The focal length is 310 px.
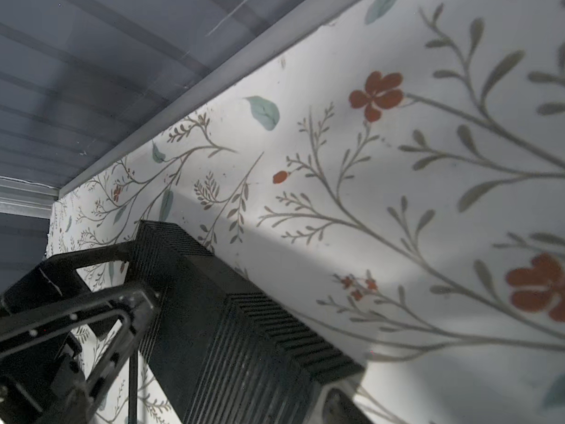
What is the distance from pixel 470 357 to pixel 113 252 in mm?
187

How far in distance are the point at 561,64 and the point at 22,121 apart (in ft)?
1.27

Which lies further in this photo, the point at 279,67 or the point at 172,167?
the point at 172,167

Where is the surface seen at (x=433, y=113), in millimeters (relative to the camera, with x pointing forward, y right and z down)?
(121, 47, -30)

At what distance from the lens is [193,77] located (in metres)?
0.24

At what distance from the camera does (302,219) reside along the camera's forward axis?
145 millimetres

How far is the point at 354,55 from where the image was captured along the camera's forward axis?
14.1cm

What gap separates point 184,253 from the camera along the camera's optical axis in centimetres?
15.5

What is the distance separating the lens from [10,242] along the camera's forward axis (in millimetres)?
433

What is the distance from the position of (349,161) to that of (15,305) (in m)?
0.18

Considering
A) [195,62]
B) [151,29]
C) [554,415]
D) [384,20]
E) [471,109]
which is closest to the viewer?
[554,415]

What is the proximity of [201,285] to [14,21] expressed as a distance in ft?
0.66

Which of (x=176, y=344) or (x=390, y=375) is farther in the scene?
(x=176, y=344)

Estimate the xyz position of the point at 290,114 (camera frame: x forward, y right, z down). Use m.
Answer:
(0.158, 0.002, -0.044)

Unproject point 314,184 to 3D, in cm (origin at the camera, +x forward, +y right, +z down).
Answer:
(14.4, 1.2, -1.1)

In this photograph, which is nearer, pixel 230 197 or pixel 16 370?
pixel 16 370

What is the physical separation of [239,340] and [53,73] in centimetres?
24.7

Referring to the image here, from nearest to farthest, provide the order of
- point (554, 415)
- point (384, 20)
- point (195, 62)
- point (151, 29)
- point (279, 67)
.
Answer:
point (554, 415) < point (384, 20) < point (279, 67) < point (151, 29) < point (195, 62)

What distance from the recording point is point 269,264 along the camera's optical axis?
0.15 m

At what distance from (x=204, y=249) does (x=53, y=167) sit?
0.37 metres

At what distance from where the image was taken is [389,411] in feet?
0.37

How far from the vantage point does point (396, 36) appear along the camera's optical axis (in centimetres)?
13.3

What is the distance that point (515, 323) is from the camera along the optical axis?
100 millimetres
